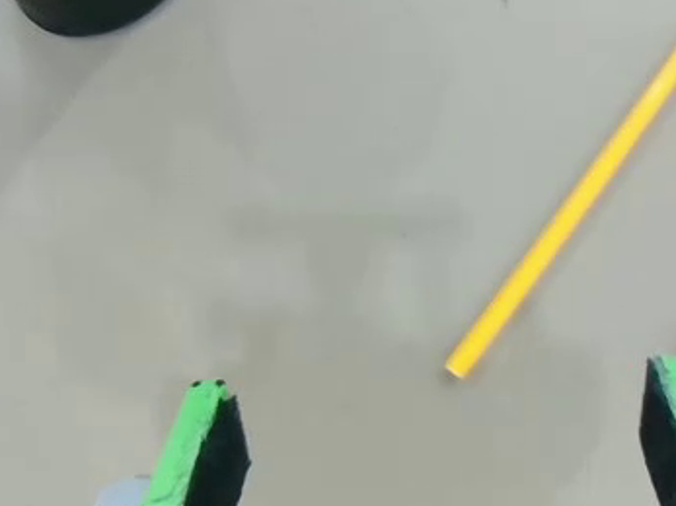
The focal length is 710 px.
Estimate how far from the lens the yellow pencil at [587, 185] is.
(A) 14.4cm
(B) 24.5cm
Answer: (B) 24.5cm
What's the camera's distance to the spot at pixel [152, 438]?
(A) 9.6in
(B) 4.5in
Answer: (A) 9.6in
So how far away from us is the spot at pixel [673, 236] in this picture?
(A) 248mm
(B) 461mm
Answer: (A) 248mm
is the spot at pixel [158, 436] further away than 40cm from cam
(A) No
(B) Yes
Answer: (A) No
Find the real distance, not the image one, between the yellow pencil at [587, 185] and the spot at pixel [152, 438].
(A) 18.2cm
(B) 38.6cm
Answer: (A) 18.2cm
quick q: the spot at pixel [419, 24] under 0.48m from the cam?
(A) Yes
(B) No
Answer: (A) Yes
